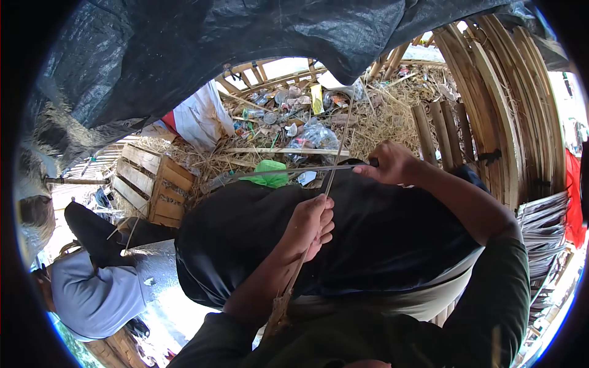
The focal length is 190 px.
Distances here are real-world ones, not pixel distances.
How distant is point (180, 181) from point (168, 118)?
1.463 feet

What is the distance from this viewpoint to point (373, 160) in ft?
1.235

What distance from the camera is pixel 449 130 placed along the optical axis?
51.1 cm

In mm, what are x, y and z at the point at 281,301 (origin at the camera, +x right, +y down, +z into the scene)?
(-38, 172, 232)

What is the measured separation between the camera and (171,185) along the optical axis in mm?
1026

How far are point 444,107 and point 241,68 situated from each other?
0.825m

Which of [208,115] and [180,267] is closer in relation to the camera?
[180,267]

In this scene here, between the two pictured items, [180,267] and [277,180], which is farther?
[277,180]

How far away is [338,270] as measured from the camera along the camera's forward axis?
35.4 centimetres

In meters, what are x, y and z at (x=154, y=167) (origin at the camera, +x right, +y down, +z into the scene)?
(-0.786, -0.079, 0.732)

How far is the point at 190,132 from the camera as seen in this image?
29.30 inches

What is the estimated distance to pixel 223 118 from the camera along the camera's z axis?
75.6 centimetres

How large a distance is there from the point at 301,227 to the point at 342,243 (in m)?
0.135

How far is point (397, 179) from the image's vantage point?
1.132 ft

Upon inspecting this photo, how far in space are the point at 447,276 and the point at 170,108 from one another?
0.963 metres

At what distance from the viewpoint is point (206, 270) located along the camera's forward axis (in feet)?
1.061

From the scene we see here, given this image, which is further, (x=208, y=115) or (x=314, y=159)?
(x=314, y=159)

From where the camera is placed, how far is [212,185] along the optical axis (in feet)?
3.157

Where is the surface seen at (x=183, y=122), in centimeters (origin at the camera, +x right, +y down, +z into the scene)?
(-52.6, -25.4, 65.1)

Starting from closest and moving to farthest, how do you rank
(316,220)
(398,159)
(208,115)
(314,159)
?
(316,220), (398,159), (208,115), (314,159)

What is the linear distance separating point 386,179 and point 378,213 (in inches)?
3.13

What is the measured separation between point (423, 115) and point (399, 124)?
512 mm

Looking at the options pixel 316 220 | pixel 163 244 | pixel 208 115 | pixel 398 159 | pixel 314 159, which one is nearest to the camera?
pixel 316 220
